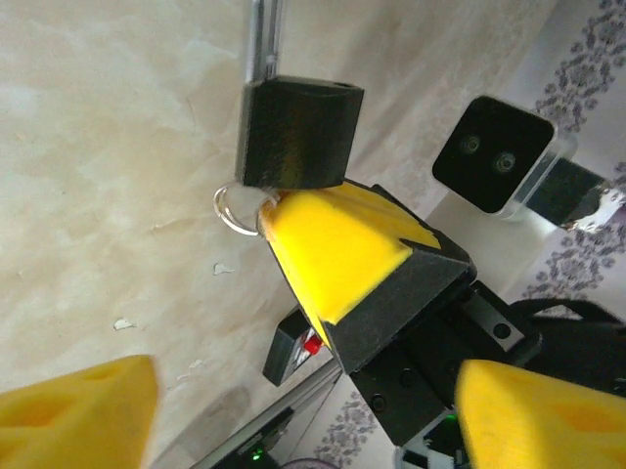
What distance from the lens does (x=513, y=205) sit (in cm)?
15.2

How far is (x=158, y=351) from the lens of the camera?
0.189 meters

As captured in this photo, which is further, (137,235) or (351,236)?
(137,235)

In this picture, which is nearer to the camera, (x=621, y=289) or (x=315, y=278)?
(x=315, y=278)

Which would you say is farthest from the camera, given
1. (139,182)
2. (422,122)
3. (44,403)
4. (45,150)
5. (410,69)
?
(422,122)

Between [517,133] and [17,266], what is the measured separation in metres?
0.177

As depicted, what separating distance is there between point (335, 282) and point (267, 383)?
11.80 inches

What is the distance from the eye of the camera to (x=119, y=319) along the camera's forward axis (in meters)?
0.153

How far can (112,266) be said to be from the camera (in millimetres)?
135

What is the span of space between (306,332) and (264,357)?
42mm

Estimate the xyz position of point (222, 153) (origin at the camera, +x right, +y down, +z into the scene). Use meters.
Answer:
(-0.034, -0.031, 0.149)

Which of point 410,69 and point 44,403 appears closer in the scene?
point 44,403

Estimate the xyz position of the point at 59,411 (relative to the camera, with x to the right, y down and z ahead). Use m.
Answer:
(-0.044, 0.031, 0.067)

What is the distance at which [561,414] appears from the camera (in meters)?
0.067

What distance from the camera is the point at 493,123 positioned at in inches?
6.18

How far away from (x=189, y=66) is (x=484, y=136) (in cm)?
11.9

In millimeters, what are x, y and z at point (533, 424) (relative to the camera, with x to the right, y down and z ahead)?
(37, 32, 63)

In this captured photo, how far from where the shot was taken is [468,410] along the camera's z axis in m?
0.086

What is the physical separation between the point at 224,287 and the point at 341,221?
116 mm

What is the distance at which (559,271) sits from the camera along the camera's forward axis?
0.550m

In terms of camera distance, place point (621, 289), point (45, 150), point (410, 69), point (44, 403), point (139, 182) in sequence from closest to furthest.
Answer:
point (44, 403), point (45, 150), point (139, 182), point (410, 69), point (621, 289)

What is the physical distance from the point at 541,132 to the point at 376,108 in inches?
4.28

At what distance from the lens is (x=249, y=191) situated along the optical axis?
6.92 inches
